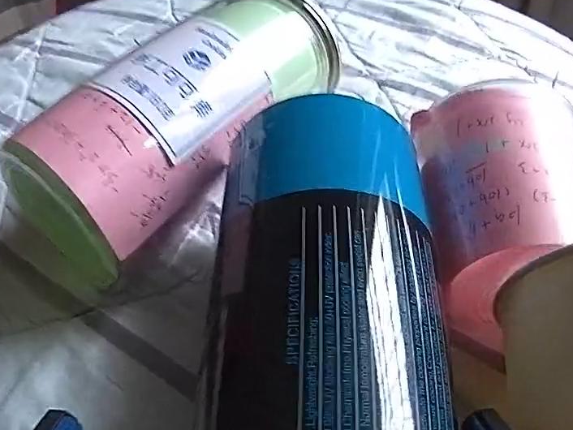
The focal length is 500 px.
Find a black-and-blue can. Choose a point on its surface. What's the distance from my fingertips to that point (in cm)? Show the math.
Where the fingertips would meet: at (267, 407), depth ≈ 13.1 cm
Black-and-blue can: at (326, 410), depth ≈ 9.0 cm
Ahead = object depth − fingertip depth = 9.0 − 13.1 = -4.1 cm
Right of the fingertips ≈ 1.1 cm
Down from the fingertips ≈ -1.0 cm
Total distance = √(ahead² + right² + down²) = √((-4.1)² + 1.1² + (-1.0)²) = 4.4 cm
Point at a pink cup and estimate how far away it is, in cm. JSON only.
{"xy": [511, 194], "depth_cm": 12.8}
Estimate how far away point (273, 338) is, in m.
0.102
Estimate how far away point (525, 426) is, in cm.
9.8
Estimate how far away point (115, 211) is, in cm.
14.1
